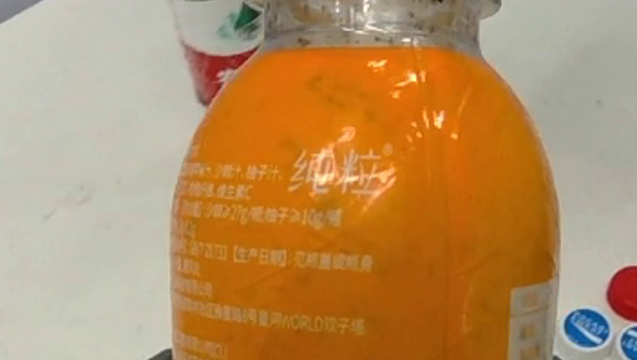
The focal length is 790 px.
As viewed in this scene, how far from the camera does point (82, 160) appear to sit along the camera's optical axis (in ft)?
1.81

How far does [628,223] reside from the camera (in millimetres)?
465

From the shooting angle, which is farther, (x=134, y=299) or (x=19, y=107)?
(x=19, y=107)

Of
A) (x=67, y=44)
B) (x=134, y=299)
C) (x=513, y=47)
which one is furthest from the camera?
(x=67, y=44)

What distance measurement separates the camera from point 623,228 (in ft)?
1.52

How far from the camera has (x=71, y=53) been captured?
63.3 centimetres

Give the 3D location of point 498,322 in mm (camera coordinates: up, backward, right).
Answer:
(-19, -101, 24)

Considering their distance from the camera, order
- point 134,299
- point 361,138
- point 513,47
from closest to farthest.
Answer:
point 361,138 < point 134,299 < point 513,47

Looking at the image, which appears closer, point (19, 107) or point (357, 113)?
point (357, 113)

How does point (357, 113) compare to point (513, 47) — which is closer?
point (357, 113)

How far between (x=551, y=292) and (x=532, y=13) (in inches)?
21.33

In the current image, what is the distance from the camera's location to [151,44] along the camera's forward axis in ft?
2.07

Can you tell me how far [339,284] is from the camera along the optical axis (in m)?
0.10

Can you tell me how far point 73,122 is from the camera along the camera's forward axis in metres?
0.58

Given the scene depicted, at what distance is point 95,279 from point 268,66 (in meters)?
0.39

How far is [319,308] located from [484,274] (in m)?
0.02

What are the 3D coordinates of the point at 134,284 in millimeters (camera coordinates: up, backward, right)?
(-63, -473, -108)

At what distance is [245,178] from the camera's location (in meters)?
0.11

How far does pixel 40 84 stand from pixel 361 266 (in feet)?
1.83

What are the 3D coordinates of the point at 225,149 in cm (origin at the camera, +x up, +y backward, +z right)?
(0.4, -11.0, -1.2)

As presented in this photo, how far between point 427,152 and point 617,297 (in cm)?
36.1

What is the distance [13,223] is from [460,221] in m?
0.47

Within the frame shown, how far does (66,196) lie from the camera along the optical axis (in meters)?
0.53
